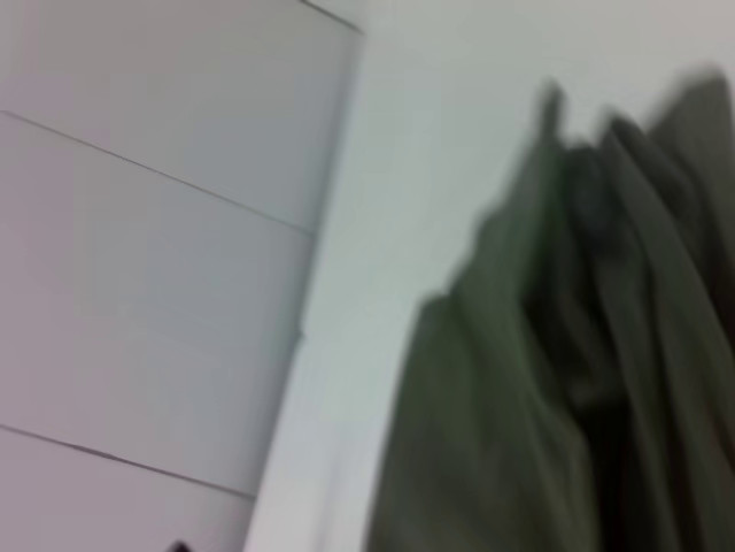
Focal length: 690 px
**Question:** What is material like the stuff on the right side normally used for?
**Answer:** Making clothes or coverings

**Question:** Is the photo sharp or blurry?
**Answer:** It is blurry, with soft edges across much of the view.

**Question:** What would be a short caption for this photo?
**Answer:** Dark folded fabric near a pale wall

**Question:** camera to the point at <551, 345> longer than camera to pixel <256, 59>?
**Answer:** nope

